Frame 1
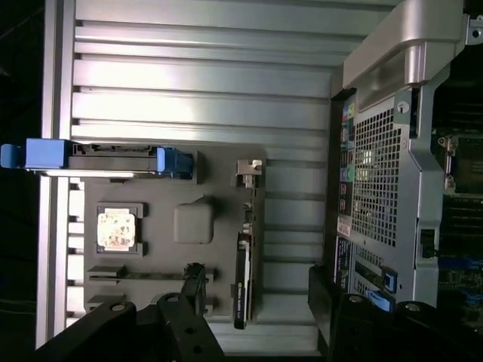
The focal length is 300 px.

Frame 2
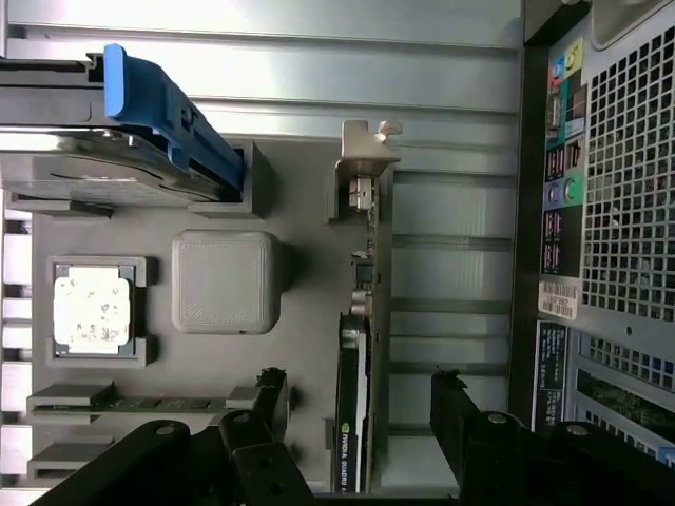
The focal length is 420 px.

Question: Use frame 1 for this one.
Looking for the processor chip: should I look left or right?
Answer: left

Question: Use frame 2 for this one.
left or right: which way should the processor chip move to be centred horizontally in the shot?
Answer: right

